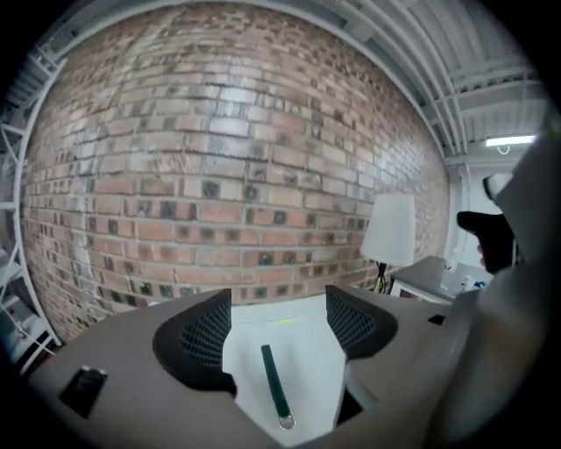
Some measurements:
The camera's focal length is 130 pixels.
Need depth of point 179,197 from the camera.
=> 11.8 inches
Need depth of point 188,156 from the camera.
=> 11.5 inches
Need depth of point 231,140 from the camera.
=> 12.8 inches
